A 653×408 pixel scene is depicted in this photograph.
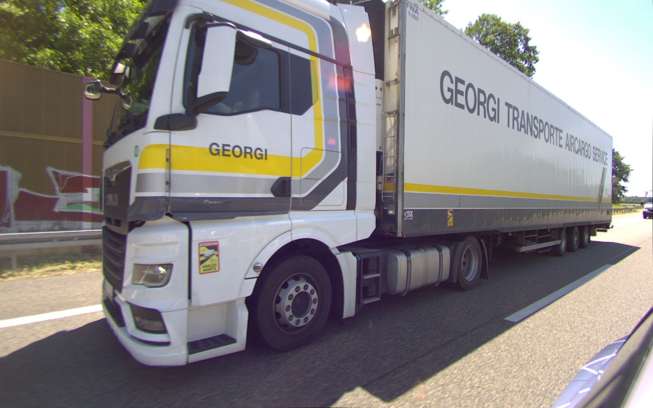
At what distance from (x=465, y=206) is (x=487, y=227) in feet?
2.89

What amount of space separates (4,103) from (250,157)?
332 inches

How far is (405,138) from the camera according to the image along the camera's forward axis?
4.70m

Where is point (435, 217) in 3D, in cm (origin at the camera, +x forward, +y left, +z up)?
(478, -161, -24)

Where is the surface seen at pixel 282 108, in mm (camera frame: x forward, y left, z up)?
(2995, 352, 780)

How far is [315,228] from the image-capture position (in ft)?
11.4

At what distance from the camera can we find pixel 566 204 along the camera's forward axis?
8834mm

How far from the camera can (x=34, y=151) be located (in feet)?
26.9

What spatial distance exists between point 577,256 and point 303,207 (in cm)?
887

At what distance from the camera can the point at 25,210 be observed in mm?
8132

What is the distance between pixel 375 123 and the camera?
4073mm

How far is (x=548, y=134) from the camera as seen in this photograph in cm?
789

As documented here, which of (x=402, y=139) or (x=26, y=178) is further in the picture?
(x=26, y=178)

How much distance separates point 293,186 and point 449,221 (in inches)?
112

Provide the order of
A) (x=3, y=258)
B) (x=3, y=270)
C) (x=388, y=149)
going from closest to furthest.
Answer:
(x=388, y=149) → (x=3, y=270) → (x=3, y=258)

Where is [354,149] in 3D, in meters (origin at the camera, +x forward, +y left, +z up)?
(3.86, -0.37, 0.56)

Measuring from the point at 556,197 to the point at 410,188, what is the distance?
19.6ft

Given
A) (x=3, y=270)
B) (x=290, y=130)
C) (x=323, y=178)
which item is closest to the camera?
(x=290, y=130)

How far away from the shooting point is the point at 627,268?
24.7 ft

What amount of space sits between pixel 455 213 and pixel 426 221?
78 cm

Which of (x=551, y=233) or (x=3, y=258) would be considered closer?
(x=3, y=258)

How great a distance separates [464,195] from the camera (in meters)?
5.30
